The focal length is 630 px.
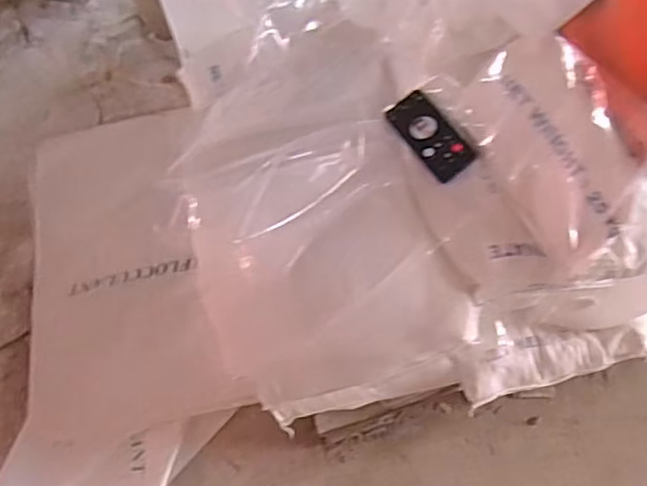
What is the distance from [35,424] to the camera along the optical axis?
1.482 meters

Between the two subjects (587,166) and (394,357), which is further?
(394,357)

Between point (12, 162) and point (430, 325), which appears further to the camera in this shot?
point (12, 162)

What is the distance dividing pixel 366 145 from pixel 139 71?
1.059 m

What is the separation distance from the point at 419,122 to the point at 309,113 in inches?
7.41

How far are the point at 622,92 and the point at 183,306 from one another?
106.5 centimetres

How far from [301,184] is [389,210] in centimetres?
13.4

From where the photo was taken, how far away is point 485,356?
1068 mm

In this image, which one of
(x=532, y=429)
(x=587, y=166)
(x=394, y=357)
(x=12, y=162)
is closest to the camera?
(x=587, y=166)

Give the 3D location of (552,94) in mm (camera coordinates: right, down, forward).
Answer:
(321, -208, 845)

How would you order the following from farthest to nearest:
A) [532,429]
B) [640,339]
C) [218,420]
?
[218,420]
[532,429]
[640,339]

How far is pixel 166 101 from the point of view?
69.93 inches

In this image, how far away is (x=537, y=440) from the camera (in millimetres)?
1252

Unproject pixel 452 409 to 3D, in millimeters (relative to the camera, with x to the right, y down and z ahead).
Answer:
(275, 353, 1308)

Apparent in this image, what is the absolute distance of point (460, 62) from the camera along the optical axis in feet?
3.052

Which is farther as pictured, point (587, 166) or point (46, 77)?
point (46, 77)

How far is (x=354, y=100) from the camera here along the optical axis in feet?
3.391

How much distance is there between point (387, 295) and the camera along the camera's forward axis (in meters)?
0.910

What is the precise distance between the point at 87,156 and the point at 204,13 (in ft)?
1.598

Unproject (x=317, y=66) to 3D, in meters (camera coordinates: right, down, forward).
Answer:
(-0.005, -0.295, 1.074)

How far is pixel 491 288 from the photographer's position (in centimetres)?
88.7

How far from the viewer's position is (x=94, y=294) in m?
1.550

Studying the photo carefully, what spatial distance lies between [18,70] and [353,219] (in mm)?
1347
